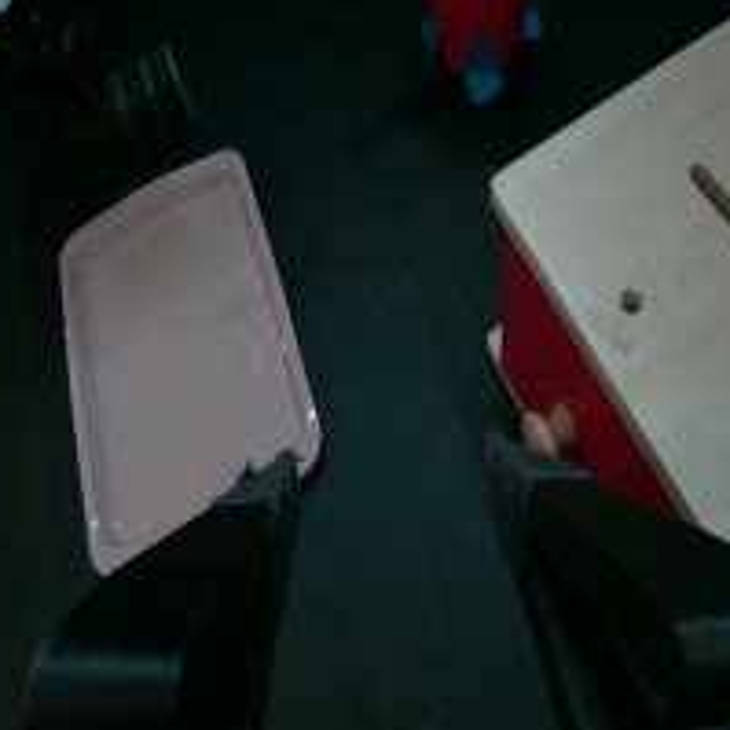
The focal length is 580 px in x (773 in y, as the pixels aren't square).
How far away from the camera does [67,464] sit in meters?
0.378

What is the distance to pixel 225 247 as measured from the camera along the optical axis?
0.428m

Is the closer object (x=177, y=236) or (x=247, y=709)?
(x=247, y=709)

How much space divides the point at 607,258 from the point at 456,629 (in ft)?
0.524

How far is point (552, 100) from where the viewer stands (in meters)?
0.438

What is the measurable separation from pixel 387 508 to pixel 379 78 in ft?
0.916

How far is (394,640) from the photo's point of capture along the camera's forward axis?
11.91 inches

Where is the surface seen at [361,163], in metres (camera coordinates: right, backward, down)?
(-0.003, -0.444, -0.114)

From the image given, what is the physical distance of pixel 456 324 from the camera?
0.374m

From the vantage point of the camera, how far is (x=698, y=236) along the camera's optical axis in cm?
23.2

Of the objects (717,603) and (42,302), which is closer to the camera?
(717,603)

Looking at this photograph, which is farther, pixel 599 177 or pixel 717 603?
pixel 599 177

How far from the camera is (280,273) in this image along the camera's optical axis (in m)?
0.414

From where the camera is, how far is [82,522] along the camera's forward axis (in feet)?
1.177

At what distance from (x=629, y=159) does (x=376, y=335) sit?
17.5 centimetres

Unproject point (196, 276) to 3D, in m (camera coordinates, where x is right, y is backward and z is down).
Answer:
(-0.123, -0.421, -0.048)

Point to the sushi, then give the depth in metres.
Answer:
[152,100], 0.452 metres

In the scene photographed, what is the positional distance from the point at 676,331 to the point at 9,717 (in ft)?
1.217
